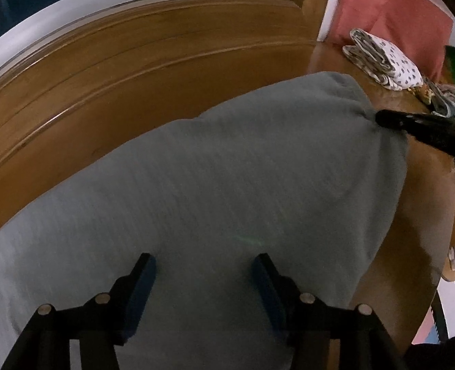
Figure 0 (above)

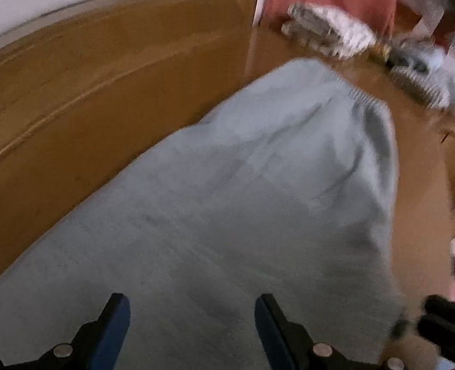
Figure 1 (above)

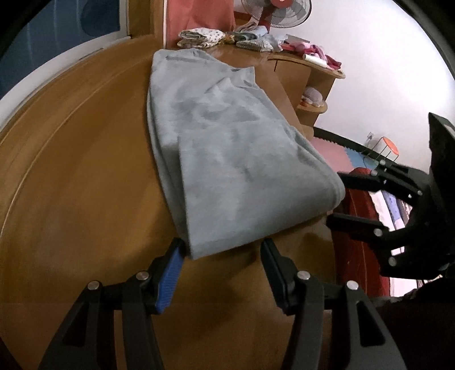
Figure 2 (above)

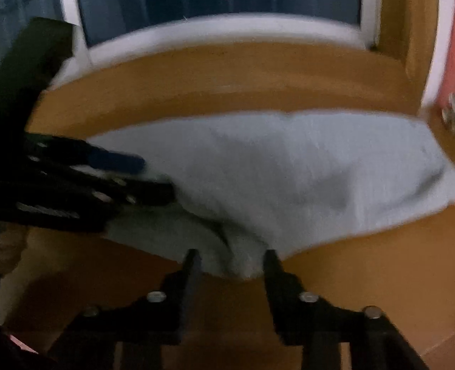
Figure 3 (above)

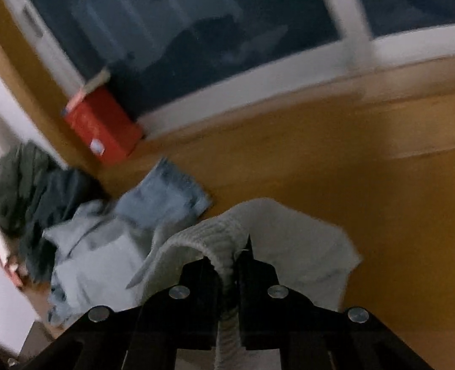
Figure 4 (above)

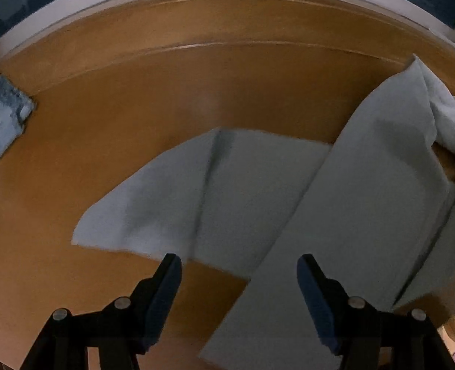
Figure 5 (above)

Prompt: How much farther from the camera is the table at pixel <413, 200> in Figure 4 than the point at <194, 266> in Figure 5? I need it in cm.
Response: 8 cm

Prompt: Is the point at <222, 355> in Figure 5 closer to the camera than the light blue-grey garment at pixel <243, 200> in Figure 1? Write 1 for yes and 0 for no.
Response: 1

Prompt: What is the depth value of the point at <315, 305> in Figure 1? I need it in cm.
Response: ~16 cm

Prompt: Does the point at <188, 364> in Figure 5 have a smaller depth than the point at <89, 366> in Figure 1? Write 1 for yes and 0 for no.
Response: 0

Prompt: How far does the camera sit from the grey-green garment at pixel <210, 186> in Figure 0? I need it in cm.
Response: ~15 cm

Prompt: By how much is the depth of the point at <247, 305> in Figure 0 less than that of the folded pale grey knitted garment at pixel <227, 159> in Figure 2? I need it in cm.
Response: 3 cm

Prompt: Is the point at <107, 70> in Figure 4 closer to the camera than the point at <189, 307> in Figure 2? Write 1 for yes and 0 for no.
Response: 0

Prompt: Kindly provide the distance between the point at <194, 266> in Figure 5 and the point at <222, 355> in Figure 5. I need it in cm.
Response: ~7 cm

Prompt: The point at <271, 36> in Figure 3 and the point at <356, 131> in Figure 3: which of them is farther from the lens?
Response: The point at <271, 36> in Figure 3

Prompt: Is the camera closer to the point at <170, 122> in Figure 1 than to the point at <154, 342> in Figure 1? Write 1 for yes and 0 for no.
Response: 0

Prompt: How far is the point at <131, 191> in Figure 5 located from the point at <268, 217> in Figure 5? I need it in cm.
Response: ~12 cm

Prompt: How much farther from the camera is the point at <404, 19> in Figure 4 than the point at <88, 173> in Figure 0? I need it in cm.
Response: 10 cm

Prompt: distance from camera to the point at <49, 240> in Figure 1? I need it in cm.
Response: ~15 cm

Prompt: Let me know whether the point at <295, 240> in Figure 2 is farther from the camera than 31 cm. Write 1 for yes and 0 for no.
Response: 0

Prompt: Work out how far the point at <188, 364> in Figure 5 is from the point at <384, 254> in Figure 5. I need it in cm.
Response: ~18 cm

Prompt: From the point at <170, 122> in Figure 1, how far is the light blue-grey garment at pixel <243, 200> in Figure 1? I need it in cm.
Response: ~11 cm

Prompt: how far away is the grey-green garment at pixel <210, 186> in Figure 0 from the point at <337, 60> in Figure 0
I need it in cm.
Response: ~40 cm

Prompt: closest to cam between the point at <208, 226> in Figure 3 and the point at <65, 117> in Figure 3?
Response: The point at <208, 226> in Figure 3

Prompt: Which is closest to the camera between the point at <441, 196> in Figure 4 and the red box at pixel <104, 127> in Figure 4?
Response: The point at <441, 196> in Figure 4

